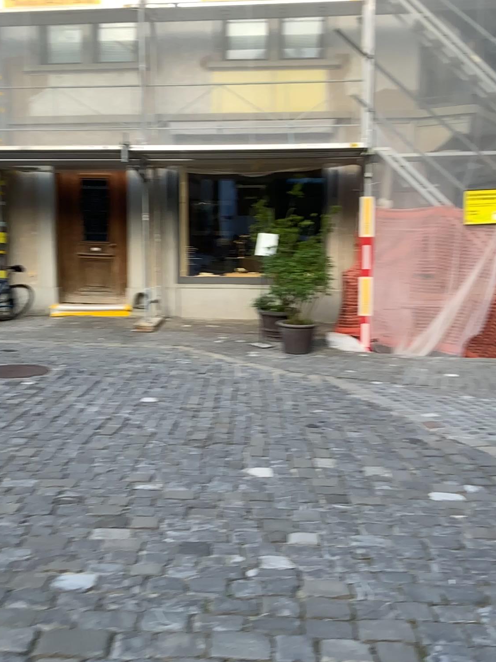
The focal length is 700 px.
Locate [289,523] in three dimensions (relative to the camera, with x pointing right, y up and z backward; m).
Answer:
(0.19, -0.90, -3.33)

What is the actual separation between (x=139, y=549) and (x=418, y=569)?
115cm

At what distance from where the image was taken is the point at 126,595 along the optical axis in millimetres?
2561

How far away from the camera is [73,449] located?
436 cm

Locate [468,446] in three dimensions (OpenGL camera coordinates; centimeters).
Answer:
(148, -77, -476)

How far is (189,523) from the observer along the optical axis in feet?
10.8

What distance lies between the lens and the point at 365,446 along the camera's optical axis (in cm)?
470

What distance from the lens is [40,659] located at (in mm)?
2150

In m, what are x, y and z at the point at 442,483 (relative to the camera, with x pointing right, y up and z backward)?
(1.09, -0.85, -3.97)

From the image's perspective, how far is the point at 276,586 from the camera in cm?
267

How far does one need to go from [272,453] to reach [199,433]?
0.62 meters

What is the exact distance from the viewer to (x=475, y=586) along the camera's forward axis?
272cm

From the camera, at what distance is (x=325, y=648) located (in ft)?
7.42

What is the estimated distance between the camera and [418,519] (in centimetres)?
340
